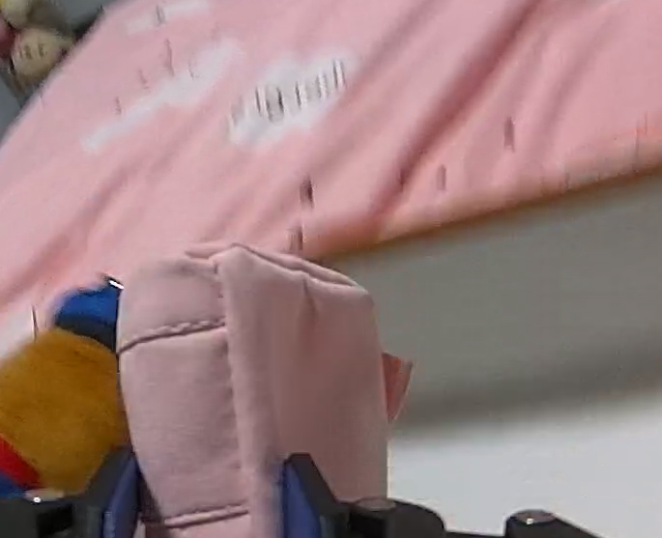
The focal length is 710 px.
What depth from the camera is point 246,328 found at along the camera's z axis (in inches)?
4.78

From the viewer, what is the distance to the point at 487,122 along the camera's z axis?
1.677 ft

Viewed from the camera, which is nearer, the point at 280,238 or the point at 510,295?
the point at 510,295

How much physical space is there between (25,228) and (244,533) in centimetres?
63.8

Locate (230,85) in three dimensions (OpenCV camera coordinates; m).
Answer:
(-0.097, -0.184, 0.704)

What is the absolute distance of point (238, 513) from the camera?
120mm

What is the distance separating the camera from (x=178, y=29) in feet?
3.393

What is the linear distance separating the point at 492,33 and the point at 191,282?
0.493m

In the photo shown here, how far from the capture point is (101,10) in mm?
2097

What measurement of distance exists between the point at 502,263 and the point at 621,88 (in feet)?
0.894

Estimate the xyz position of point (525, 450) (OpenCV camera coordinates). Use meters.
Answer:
(0.094, 0.084, 0.330)

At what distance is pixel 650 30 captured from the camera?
1.746ft

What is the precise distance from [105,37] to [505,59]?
0.801 m

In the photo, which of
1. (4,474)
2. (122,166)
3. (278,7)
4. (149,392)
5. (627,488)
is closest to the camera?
(149,392)

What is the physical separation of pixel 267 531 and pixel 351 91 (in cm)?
49.3

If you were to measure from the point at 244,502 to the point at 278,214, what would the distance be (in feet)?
1.305

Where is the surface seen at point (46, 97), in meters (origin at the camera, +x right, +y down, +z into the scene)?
(-0.417, -0.262, 1.006)

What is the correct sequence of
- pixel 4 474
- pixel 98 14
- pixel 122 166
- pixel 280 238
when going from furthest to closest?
pixel 98 14 > pixel 122 166 > pixel 280 238 > pixel 4 474

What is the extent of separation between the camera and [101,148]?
29.84 inches

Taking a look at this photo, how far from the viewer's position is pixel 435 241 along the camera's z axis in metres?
0.298

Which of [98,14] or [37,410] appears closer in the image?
[37,410]

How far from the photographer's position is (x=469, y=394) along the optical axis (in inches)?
14.47

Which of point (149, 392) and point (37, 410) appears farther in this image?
point (37, 410)
